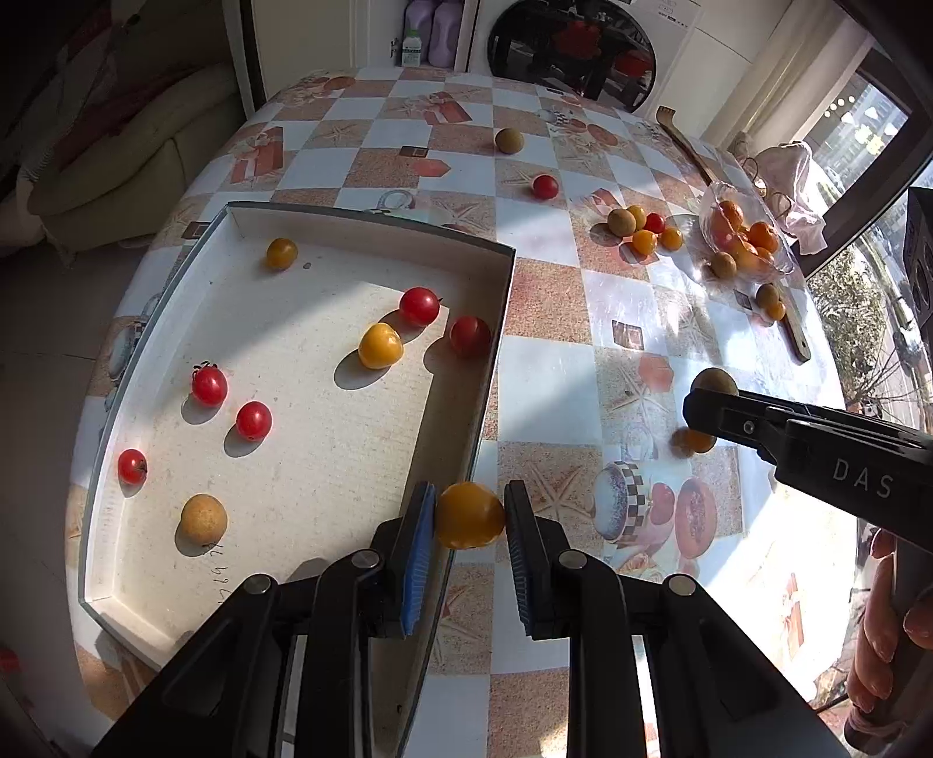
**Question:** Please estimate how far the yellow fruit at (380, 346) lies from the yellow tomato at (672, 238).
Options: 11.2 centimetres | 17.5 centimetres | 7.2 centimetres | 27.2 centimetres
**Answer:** 27.2 centimetres

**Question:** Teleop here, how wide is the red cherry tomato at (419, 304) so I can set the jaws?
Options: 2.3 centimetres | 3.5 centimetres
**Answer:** 2.3 centimetres

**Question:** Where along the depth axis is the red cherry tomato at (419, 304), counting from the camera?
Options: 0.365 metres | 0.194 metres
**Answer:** 0.194 metres

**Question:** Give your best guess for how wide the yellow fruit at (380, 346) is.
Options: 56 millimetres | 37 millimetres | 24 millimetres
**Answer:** 24 millimetres

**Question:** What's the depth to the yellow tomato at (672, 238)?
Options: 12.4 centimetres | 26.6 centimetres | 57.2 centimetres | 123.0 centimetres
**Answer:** 26.6 centimetres

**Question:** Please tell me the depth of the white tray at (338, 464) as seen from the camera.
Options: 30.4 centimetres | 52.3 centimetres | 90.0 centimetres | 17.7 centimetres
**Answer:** 17.7 centimetres

